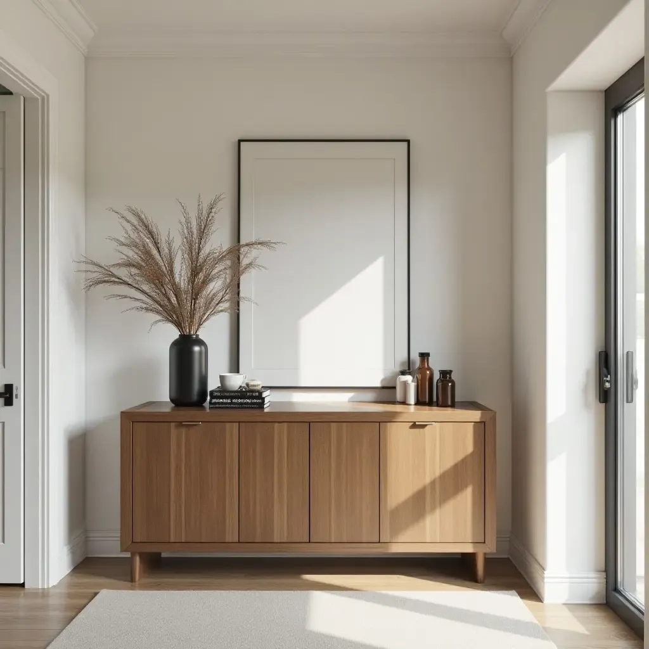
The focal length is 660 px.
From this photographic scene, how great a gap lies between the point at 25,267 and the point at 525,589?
8.82ft

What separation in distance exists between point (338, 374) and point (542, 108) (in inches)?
62.7

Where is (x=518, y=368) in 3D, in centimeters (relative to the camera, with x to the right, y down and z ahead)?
(97, 22, 330)

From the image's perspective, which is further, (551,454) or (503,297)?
(503,297)

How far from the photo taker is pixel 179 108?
344cm

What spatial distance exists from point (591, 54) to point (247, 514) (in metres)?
2.37

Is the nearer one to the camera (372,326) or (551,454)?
(551,454)

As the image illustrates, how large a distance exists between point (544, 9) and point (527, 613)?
258cm

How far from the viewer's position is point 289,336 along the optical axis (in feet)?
11.2

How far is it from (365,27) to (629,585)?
283 centimetres

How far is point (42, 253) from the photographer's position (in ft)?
9.82

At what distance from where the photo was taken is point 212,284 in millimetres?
3408

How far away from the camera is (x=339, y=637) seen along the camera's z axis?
2447 millimetres

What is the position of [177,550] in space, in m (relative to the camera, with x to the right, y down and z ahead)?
(-0.67, 1.02, 2.99)

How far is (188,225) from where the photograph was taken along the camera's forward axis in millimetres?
3307

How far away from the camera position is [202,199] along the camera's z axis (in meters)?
3.43

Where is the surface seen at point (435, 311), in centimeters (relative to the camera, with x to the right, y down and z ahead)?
(58, -7, 344)

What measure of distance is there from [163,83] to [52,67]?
23.3 inches

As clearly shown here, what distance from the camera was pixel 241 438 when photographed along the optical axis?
2990 millimetres

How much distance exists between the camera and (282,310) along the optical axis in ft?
11.2

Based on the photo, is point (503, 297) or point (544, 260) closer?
point (544, 260)
